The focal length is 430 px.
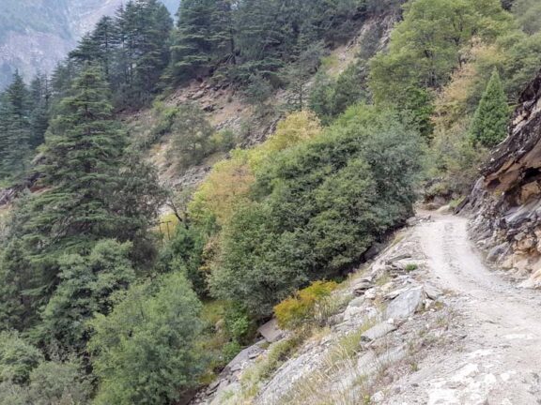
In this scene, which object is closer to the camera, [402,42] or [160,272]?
[160,272]

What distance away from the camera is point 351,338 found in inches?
331

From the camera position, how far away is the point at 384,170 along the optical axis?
18433 millimetres

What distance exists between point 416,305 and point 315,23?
50.1m

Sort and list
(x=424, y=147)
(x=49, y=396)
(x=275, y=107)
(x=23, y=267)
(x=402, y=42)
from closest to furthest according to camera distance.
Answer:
1. (x=49, y=396)
2. (x=424, y=147)
3. (x=23, y=267)
4. (x=402, y=42)
5. (x=275, y=107)

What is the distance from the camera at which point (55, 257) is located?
75.7ft

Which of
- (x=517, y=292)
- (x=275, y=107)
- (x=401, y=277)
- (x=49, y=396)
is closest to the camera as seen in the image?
(x=517, y=292)

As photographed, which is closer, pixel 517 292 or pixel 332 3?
pixel 517 292

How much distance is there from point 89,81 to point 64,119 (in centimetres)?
295

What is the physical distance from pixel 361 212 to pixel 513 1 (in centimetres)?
2966

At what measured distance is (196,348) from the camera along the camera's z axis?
15.9 metres

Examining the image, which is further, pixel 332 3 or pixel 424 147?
pixel 332 3

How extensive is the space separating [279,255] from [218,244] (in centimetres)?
684

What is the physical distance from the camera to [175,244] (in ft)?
88.5

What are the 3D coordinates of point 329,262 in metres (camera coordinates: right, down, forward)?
(2.33, 2.36, 17.00)

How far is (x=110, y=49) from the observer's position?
210 ft

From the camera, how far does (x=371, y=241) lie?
17210 mm

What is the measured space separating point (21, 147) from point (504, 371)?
201 ft

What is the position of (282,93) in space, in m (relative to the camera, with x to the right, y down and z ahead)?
(1.37, -12.27, 48.65)

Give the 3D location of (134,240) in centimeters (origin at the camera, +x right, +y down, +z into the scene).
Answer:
(-799, 225, 2630)

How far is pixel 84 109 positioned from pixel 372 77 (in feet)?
66.9

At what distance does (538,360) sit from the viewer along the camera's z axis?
214 inches

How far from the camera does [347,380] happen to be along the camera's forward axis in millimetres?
6929
